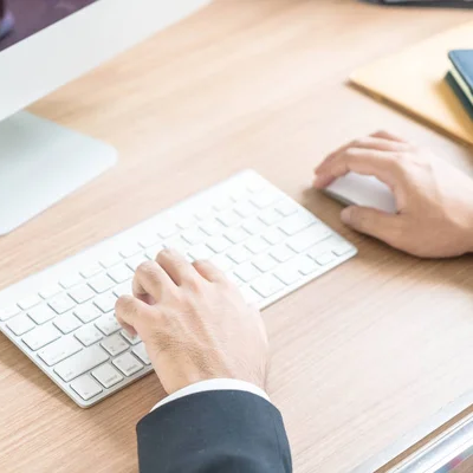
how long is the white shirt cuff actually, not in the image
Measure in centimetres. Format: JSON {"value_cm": 7.8}
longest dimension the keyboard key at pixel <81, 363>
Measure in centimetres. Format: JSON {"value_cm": 4.0}
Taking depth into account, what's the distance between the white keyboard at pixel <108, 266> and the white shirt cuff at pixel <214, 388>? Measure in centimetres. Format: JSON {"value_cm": 17.3}
